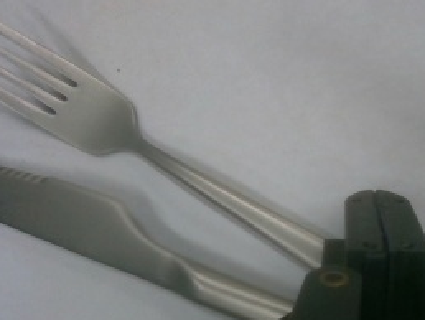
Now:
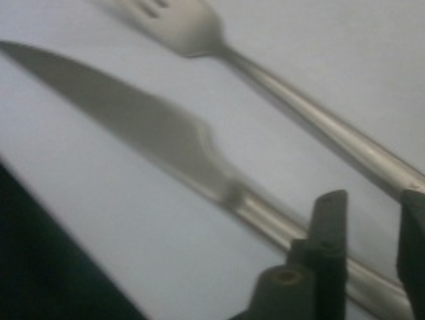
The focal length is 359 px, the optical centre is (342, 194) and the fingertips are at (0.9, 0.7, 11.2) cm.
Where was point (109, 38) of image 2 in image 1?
[5, 142]
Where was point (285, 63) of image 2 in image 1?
[213, 151]
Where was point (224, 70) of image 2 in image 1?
[143, 166]
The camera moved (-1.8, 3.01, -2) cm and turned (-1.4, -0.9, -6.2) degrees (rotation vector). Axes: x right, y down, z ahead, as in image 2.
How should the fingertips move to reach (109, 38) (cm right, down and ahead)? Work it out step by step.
Same point in image 1: (5, 142)
Lens distortion: small
Without the rotation = (5, 142) rotated by (1.4, 0.9, 6.2) degrees = (22, 98)
Disparity in x = 22 - 109 = -87 px
Pixels from centre = 22 - 342 = -320 px
Depth = (focal length × move right - pixels from centre × move ahead) / disparity = (359 × (-1.8) - (-320) × (-2)) / (-87) = (-646.2 - 640) / (-87) = -1286.2 / (-87) = 14.8 cm
Right of the camera = (x - centre x) × depth / focal length = (109 - 342) × 14.8 / 359 = -9.6 cm
Down from the camera = (y - centre y) × depth / focal length = (38 - 194) × 14.8 / 359 = -6.4 cm
From the fingertips = (right, down, depth) - fingertips = (-9.6, -6.4, 14.8) - (0.9, 0.7, 11.2) = (-10.5, -7.1, 3.6) cm
Between the fingers? no
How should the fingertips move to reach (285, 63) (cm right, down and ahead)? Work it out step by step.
Same point in image 1: (213, 151)
Lens distortion: small
Without the rotation = (213, 151) rotated by (1.4, 0.9, 6.2) degrees = (225, 129)
Disparity in y = 129 - 63 = 66 px
Pixels from centre = 129 - 194 = -65 px
Depth = (focal length × move down - pixels from centre × move ahead) / disparity = (359 × 3.01 - (-65) × (-2)) / 66 = (1080.59 - 130) / 66 = 950.59 / 66 = 14.4 cm
Right of the camera = (x - centre x) × depth / focal length = (285 - 342) × 14.4 / 359 = -2.3 cm
Down from the camera = (y - centre y) × depth / focal length = (63 - 194) × 14.4 / 359 = -5.3 cm
From the fingertips = (right, down, depth) - fingertips = (-2.3, -5.3, 14.4) - (0.9, 0.7, 11.2) = (-3.2, -6.0, 3.2) cm
Between the fingers? no
